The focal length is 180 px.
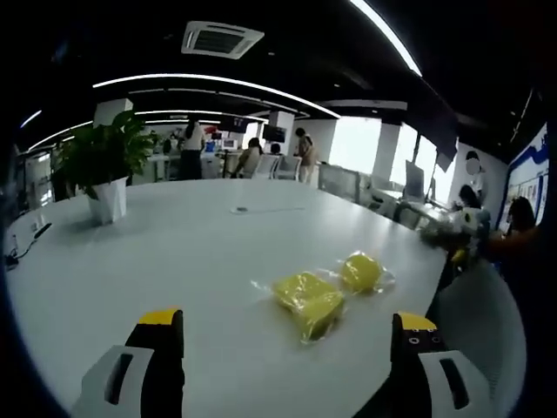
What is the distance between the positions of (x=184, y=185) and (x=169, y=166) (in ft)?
7.679

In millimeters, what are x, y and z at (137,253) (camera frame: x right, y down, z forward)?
(-303, 57, 277)

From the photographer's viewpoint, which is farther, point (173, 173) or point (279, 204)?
point (173, 173)

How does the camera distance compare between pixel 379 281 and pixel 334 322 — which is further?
pixel 379 281

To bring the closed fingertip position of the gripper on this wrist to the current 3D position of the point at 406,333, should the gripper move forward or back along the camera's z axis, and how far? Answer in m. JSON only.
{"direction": "back", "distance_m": 0.058}

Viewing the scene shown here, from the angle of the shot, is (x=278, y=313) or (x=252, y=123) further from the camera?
(x=252, y=123)

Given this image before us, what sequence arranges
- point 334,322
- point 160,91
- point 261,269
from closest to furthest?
point 334,322 < point 261,269 < point 160,91

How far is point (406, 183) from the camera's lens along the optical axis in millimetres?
869

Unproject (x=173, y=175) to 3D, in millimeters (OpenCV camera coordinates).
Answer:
(-1823, -792, 2450)

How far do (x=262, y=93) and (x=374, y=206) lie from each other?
4.342 metres

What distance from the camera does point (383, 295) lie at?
31.0cm

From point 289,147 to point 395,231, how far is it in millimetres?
5668

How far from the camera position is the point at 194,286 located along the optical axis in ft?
0.829

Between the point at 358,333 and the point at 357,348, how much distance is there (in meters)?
0.028

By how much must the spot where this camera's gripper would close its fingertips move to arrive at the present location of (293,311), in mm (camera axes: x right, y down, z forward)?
(10, 59, 92)

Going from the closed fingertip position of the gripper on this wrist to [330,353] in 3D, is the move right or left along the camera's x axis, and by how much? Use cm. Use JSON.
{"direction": "right", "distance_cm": 5.6}

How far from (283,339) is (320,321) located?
0.053 m

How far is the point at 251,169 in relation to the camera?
99.00 inches

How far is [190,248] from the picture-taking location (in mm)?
343

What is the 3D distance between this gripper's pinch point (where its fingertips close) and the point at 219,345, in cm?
13.2

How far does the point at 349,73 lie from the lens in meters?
2.266

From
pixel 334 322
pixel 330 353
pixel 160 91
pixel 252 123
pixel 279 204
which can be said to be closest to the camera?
pixel 330 353

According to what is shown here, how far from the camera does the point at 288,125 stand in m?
5.406

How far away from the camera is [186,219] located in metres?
0.461

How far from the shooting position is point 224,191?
2.576ft

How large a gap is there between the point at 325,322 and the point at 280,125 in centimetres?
602.7

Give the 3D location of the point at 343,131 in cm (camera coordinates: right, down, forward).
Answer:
(156.1, -263.8, 457.7)
